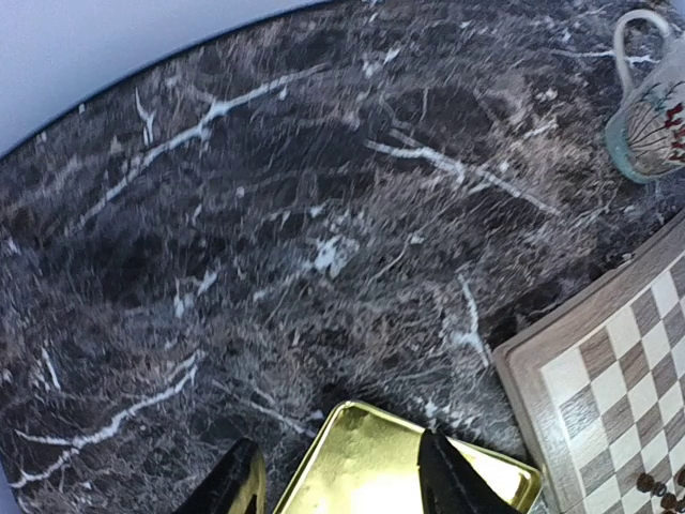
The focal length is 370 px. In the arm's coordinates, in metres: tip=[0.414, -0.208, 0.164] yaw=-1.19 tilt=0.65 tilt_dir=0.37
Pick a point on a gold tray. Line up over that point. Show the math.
Gold tray: at (358, 468)
Spot straight below the gripper: (339, 388)
Gap right in the image ≈ 0.012 m
Gap up in the image ≈ -0.059 m
Image right, in the arm's axes = (cos(yaw), sin(yaw)) = (cos(-1.19), sin(-1.19)) = (0.372, -0.928)
Image up, in the arm's axes = (-sin(yaw), cos(yaw)) = (0.928, 0.372)
Move = gap right · image right + gap up · image up = 0.012 · (0.372, -0.928) + (-0.059) · (0.928, 0.372) = (-0.050, -0.033) m
Target = tip + move = (0.414, -0.208) + (-0.050, -0.033) = (0.364, -0.241) m
Distance to move = √((-0.050)² + (-0.033)²) = 0.060 m
Already lined up (within 0.02 m)? 0.060 ≥ 0.02, so no
